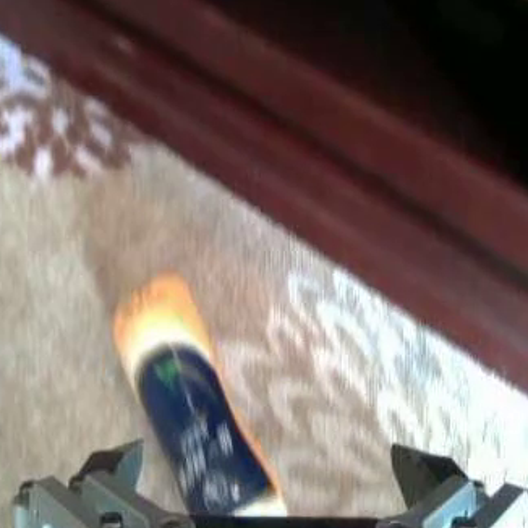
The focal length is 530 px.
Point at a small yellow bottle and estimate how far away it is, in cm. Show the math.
Location: (182, 400)
Edge pixels: (152, 426), (224, 393)
Size in the image = √((224 - 152)² + (426 - 393)²) = 79 px
Real size ≈ 5.2 cm
Distance from the camera = focal length × real size / size in the image = 530 × 5.2 / 79 = 34.9 cm
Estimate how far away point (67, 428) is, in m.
0.381
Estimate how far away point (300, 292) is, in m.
0.492
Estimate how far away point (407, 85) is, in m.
0.472
